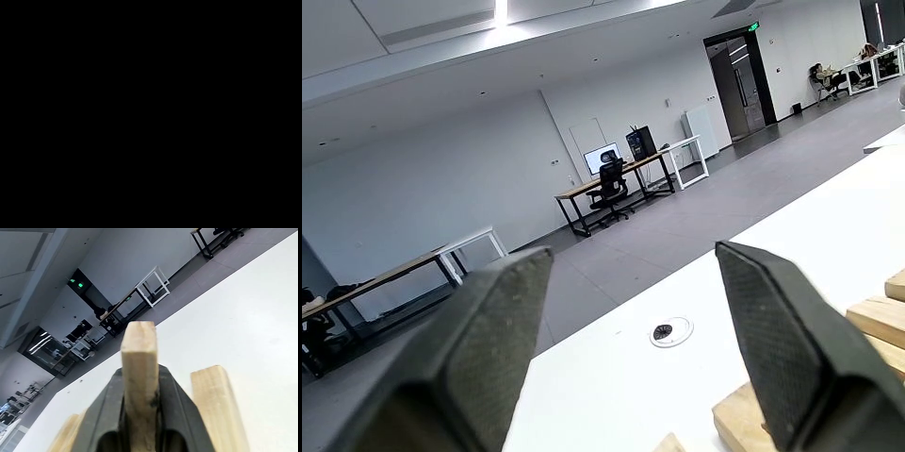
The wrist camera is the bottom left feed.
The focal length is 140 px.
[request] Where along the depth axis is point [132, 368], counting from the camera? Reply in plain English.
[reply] I'd say 0.056 m.
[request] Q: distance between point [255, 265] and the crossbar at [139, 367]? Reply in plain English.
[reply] Just about 0.392 m.
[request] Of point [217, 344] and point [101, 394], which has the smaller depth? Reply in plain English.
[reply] Going with point [101, 394].
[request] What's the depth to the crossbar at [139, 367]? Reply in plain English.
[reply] It's about 0.056 m away.
